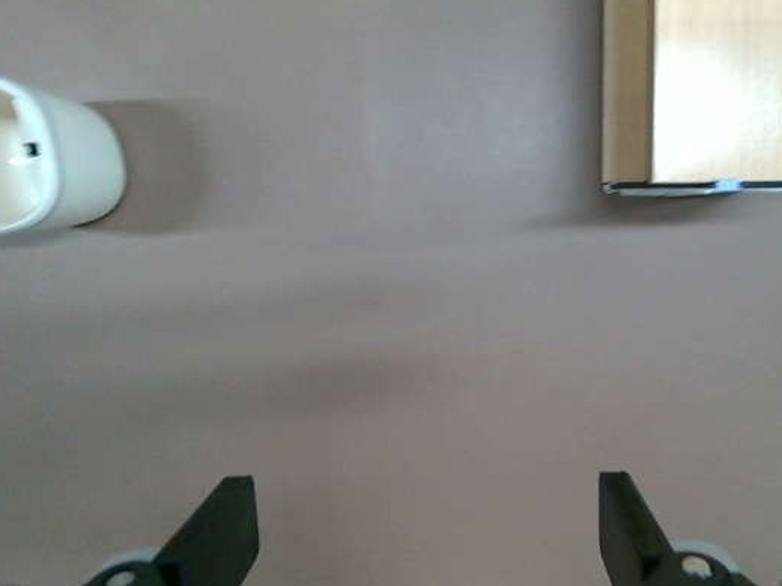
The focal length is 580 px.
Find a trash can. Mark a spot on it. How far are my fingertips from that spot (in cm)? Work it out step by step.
Where the fingertips would meet: pixel (433, 469), depth ~ 15.5 cm
Trash can: pixel (53, 167), depth ~ 48.4 cm
Ahead = object depth - fingertip depth = 48.4 - 15.5 = 32.9 cm
Right of the fingertips ~ -34.2 cm
Down from the fingertips ~ -14.0 cm
Straight-line distance = sqrt(ahead**2 + right**2 + down**2) = sqrt(32.9**2 + (-34.2)**2 + (-14.0)**2) = 49.5 cm
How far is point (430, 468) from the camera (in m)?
0.68
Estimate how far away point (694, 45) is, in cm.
47.3
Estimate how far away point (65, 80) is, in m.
0.60
